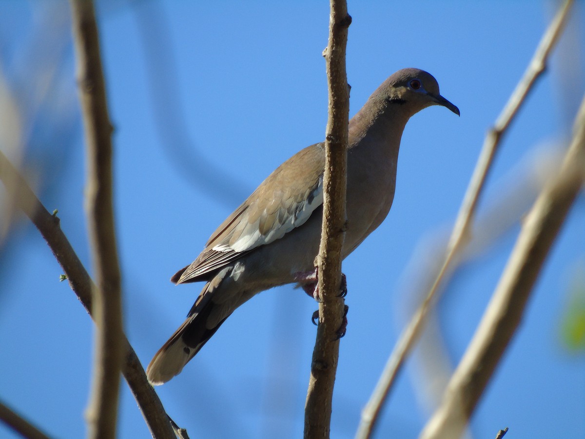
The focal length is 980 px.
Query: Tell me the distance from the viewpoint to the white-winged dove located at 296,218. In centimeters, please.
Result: 63.4 centimeters
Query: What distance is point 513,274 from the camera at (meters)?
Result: 0.321 meters
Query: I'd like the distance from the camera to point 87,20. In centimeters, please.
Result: 33.4 centimeters
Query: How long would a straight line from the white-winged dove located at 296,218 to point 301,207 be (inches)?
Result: 0.3 inches
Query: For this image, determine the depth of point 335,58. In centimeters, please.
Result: 45.4 centimeters
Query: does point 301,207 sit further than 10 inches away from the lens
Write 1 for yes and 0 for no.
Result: 1
